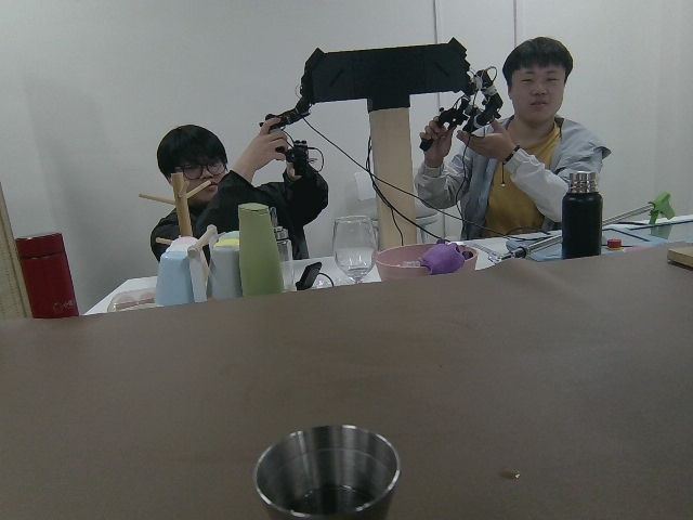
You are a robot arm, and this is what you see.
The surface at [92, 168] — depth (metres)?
2.471 metres.
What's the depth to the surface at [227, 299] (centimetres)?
76.9 centimetres.
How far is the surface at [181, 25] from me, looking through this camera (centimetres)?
238.8 centimetres.
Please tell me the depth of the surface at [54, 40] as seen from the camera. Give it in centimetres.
232.4 centimetres.
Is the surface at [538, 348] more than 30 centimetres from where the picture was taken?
Yes.
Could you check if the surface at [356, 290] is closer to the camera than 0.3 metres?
No.
